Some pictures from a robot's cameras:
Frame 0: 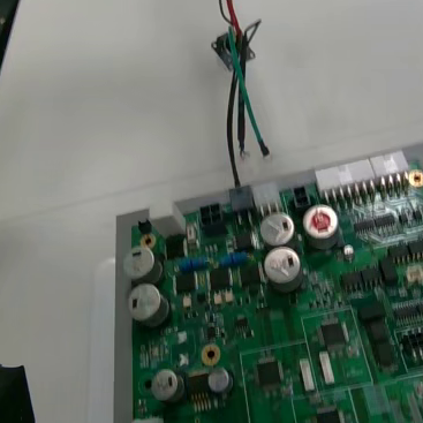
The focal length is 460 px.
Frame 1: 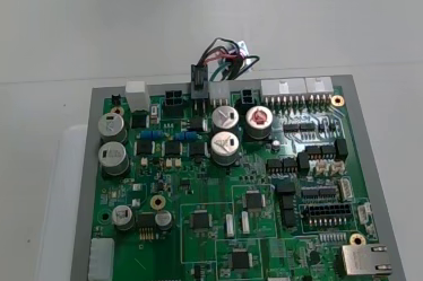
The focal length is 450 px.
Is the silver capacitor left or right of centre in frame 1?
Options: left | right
left

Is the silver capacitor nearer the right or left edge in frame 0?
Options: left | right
right

